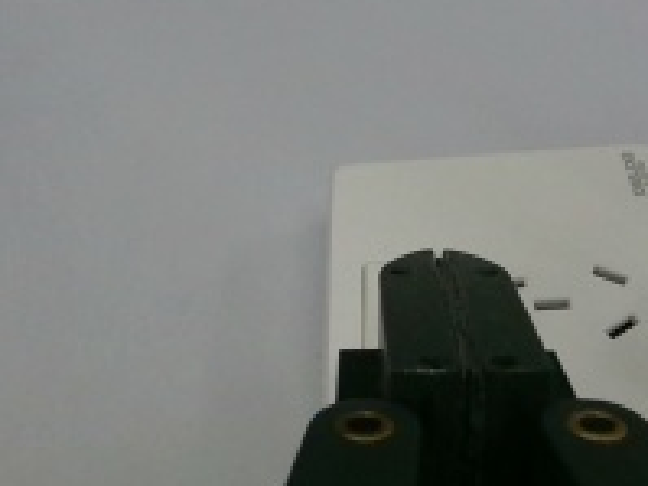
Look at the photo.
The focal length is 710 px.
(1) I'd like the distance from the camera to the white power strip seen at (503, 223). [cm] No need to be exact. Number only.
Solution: 17
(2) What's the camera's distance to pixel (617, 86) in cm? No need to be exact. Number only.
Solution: 23
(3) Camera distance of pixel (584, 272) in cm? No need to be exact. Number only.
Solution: 16
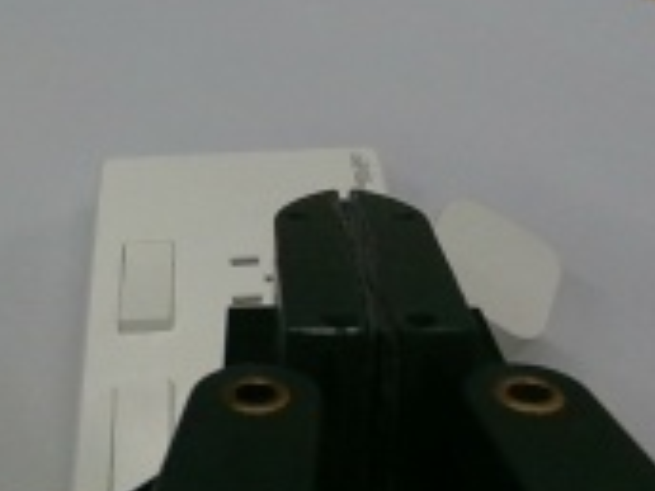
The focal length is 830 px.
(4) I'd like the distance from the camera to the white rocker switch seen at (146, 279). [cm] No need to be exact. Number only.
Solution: 22
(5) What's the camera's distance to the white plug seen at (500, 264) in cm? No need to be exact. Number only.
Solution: 22
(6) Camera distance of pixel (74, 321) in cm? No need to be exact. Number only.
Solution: 24
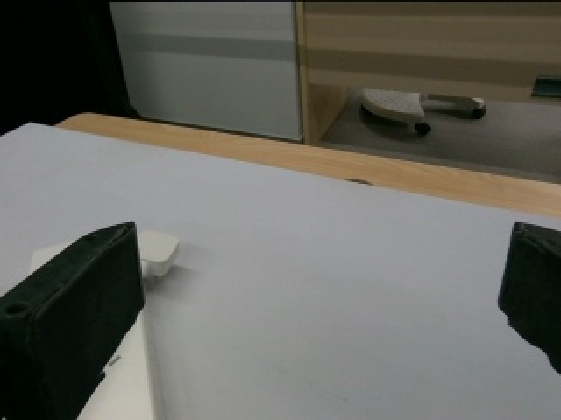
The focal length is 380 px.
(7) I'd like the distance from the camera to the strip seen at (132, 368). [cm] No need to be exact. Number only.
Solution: 24
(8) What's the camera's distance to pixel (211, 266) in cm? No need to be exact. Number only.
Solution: 34
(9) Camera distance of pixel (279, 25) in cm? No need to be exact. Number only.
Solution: 137
